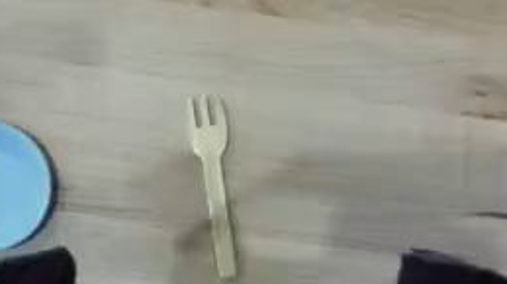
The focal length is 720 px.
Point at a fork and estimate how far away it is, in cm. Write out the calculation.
Location: (210, 122)
Edges: (206, 96), (219, 278)
Size in the image = √((219 - 206)² + (278 - 96)²) = 182 px
Physical size ≈ 11.2 cm
Distance from the camera = focal length × physical size / size in the image = 720 × 11.2 / 182 = 44.3 cm
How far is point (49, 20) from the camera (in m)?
0.441
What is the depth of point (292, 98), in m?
0.442
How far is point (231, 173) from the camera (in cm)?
44.3
